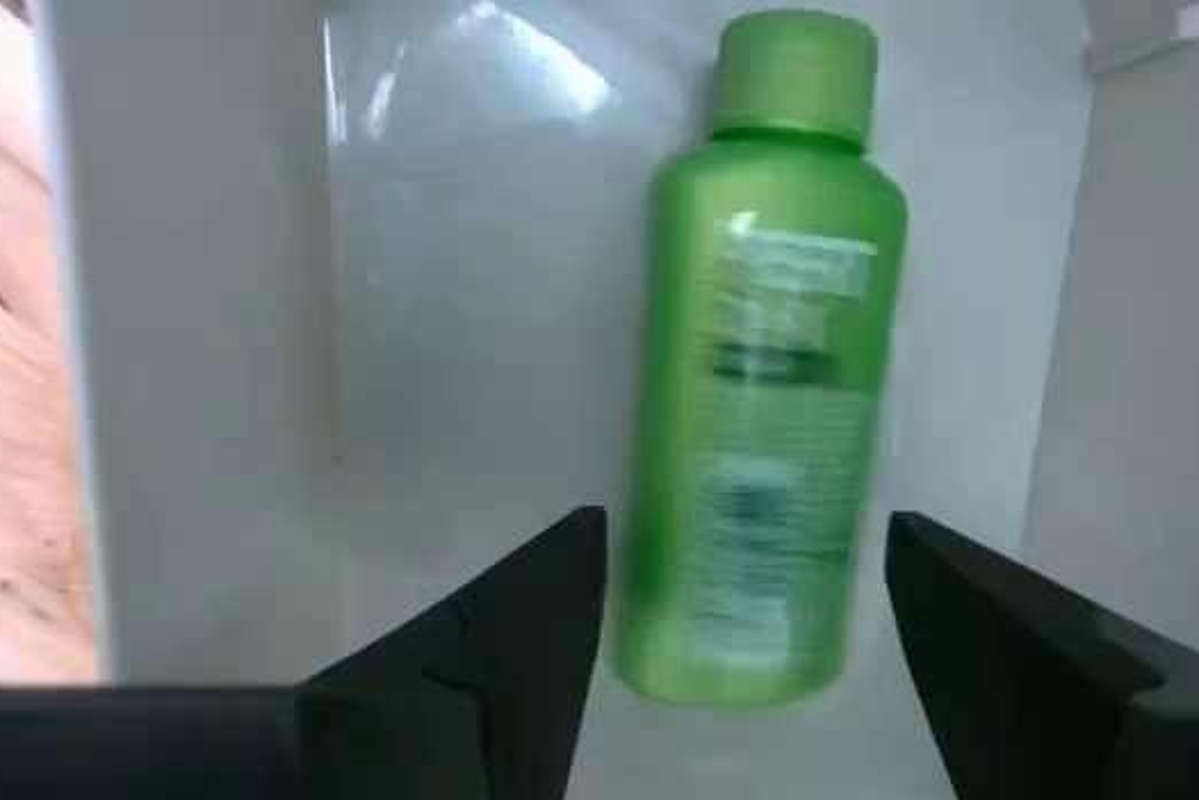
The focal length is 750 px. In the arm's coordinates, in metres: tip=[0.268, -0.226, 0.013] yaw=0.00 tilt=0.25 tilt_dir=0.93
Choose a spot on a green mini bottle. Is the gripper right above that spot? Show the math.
Green mini bottle: at (771, 363)
Spot straight below the gripper: (749, 540)
Error right in the image ≈ 0.001 m
Error up in the image ≈ 0.027 m
Image right, in the arm's axes = (cos(yaw), sin(yaw)) = (cos(0.00), sin(0.00)) = (1.000, 0.000)
Image up, in the arm's axes = (-sin(yaw), cos(yaw)) = (0.000, 1.000)
Move = error right × image right + error up × image up = 0.001 × (1.000, 0.000) + 0.027 × (0.000, 1.000) = (0.001, 0.027) m
Goal = tip + move = (0.268, -0.226) + (0.001, 0.027) = (0.269, -0.199) m
Distance to move = √(0.001² + 0.027²) = 0.027 m
Lined up (within 0.02 m)? 0.027 ≥ 0.02, so no
